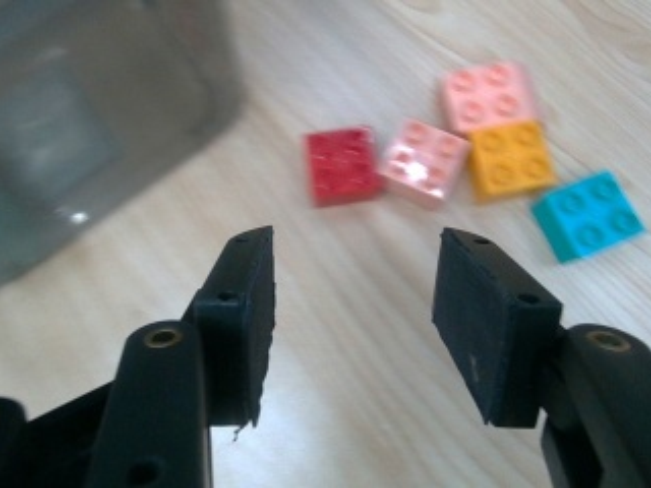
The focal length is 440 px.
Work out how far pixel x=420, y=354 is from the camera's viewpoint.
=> 0.204m
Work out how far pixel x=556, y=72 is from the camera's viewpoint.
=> 0.231m
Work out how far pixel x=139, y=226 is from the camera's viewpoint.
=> 0.221m
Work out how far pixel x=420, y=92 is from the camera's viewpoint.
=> 0.231m
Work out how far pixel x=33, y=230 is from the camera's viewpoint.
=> 0.221m
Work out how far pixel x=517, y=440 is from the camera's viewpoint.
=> 0.195m
